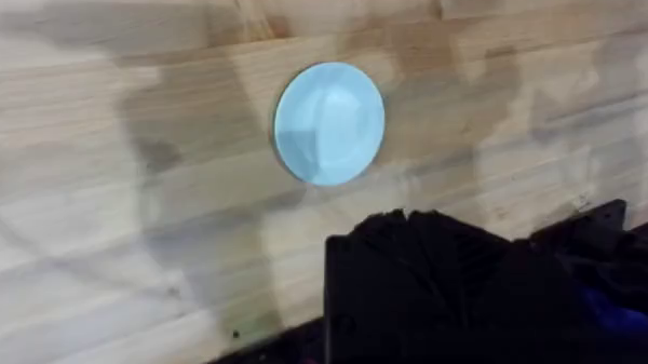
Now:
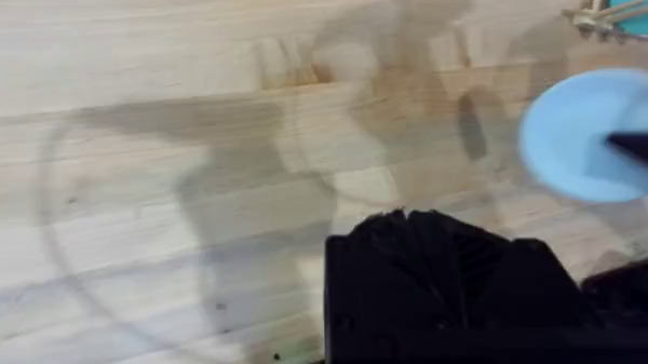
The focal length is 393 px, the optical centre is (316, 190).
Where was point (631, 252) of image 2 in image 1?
[577, 205]
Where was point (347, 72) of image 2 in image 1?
[307, 26]
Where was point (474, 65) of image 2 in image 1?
[446, 16]
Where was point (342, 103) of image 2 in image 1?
[303, 61]
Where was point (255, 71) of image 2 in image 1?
[198, 23]
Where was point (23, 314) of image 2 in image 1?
out of view
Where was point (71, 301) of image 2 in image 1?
out of view
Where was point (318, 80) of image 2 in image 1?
[274, 35]
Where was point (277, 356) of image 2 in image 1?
[236, 334]
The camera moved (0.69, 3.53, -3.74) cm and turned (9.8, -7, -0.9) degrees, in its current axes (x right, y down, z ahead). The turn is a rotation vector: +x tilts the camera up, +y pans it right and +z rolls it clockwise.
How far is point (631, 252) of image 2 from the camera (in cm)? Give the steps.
Match in image 1: (577, 205)
Lens distortion: small
Without the rotation = (577, 205) rotated by (-9.8, 7, 0.9) degrees = (660, 284)
Parallax in y = 284 - 252 = 32 px
Pixels from centre = 284 - 190 = 94 px
Depth = (focal length * move down - pixels from centre * move ahead) / parallax = (393 * 3.53 - 94 * (-3.74)) / 32 = (1387.29 - (-351.56)) / 32 = 1738.85 / 32 = 54.3 cm
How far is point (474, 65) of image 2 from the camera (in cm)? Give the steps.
Match in image 1: (446, 16)
Lens distortion: small
Without the rotation = (446, 16) rotated by (-9.8, 7, 0.9) degrees = (495, 88)
Parallax in y = 88 - 65 = 23 px
Pixels from centre = 88 - 190 = -102 px
Depth = (focal length * move down - pixels from centre * move ahead) / parallax = (393 * 3.53 - (-102) * (-3.74)) / 23 = (1387.29 - 381.48) / 23 = 1005.81 / 23 = 43.7 cm
